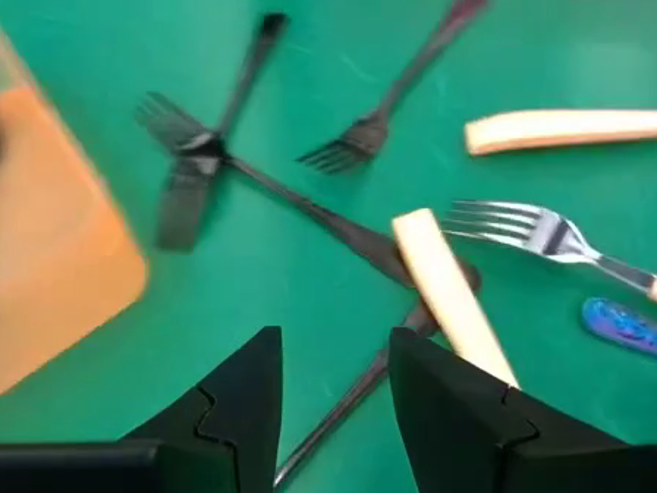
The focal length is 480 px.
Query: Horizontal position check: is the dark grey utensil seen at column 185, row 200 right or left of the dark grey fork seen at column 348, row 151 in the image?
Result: left
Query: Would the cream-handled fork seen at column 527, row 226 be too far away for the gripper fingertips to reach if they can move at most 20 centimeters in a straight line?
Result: no
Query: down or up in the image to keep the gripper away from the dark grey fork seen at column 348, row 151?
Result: down
